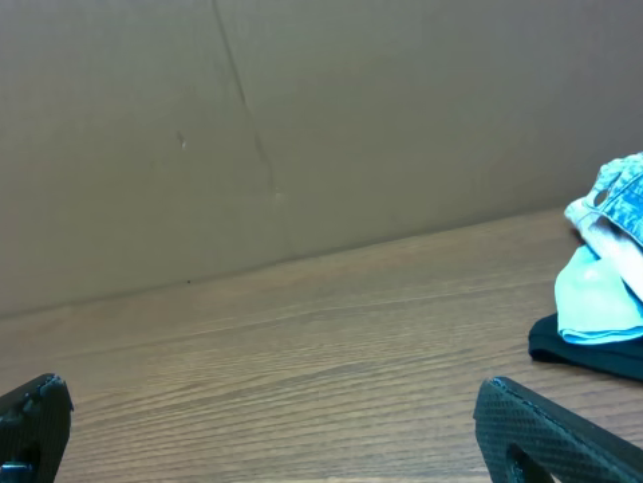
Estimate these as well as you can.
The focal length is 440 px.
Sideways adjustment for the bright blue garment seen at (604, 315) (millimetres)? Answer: Approximately 248 mm to the right.
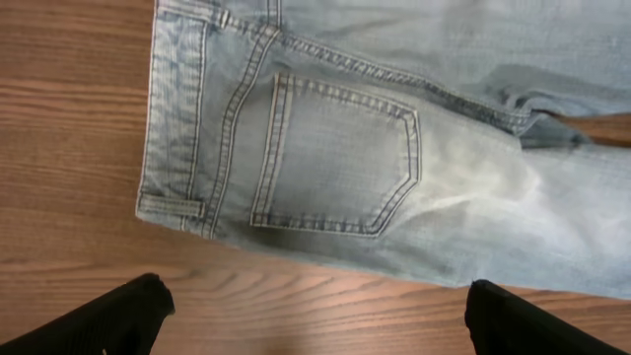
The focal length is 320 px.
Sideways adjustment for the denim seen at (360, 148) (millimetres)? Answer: Approximately 37 mm to the right.
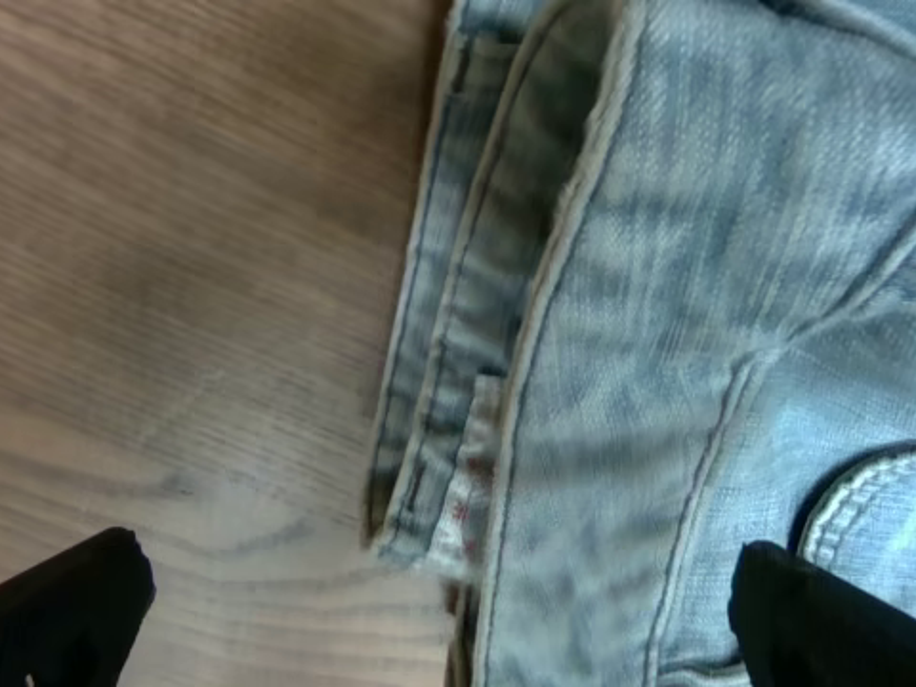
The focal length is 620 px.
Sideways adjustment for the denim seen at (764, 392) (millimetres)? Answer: Approximately 90 mm to the right.
